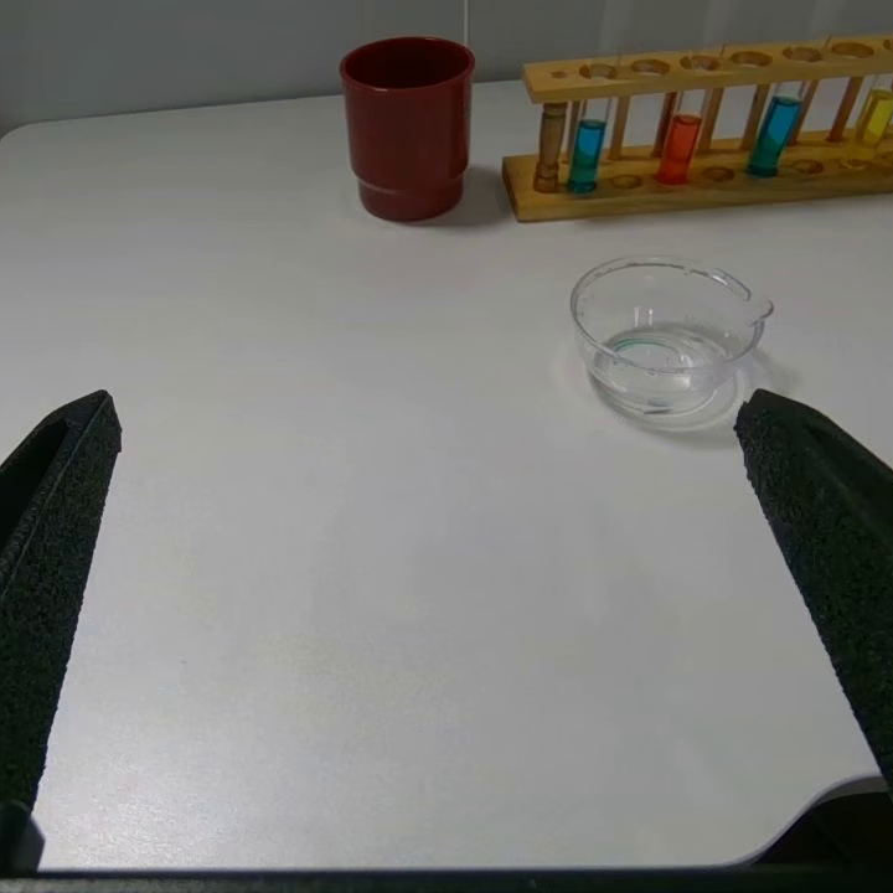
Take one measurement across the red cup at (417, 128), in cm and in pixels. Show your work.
Actual size ≈ 7.3 cm
Opposite edges: (349, 128), (468, 128)
Size in the image = 468 - 349 = 119 px
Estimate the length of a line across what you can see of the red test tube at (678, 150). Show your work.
Actual size ≈ 4.1 cm
Opposite edges: (670, 183), (687, 115)
Size in the image = √((687 - 670)² + (183 - 115)²) = 70 px
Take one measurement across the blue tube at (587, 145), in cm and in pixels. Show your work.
Actual size ≈ 4.4 cm
Opposite edges: (580, 193), (592, 119)
Size in the image = √((592 - 580)² + (193 - 119)²) = 75 px
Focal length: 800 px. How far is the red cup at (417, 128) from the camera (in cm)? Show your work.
Distance from the camera = focal length × actual size / size in the image = 800 × 7.3 / 119 = 49.1 cm
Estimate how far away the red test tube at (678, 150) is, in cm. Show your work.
Distance from the camera = focal length × actual size / size in the image = 800 × 4.1 / 70 = 46.9 cm
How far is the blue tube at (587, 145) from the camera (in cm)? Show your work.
Distance from the camera = focal length × actual size / size in the image = 800 × 4.4 / 75 = 46.9 cm
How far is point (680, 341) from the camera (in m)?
0.41
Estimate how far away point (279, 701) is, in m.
0.30
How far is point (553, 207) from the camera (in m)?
0.50
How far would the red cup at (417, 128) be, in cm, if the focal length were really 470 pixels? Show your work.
Distance from the camera = focal length × actual size / size in the image = 470 × 7.3 / 119 = 28.8 cm
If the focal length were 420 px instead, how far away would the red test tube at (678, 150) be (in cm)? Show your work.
Distance from the camera = focal length × actual size / size in the image = 420 × 4.1 / 70 = 24.6 cm
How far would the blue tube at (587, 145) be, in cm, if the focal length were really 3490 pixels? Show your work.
Distance from the camera = focal length × actual size / size in the image = 3490 × 4.4 / 75 = 204.7 cm
